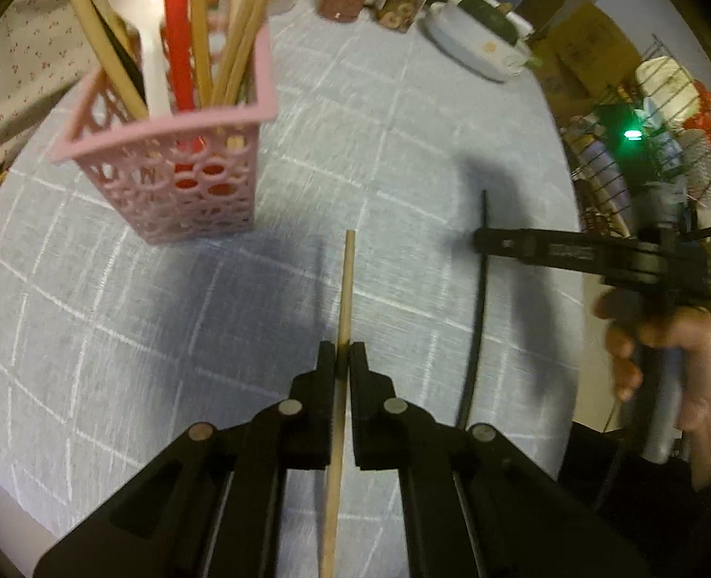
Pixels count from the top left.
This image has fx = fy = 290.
Determine whether the pink basket @ (185,181) is positioned at a distance of less than 6 centimeters from the camera. no
Determine the distance from the spot at (442,328) to the pink basket @ (185,181). I need it in cm. Number only. 17.1
Distance from the spot at (383,316) to the spot at (456,69) in cm? Number only. 35.1
Work out how far the spot at (357,84) is from the camera's viewpoint. I need it in cm. Number only. 21.7
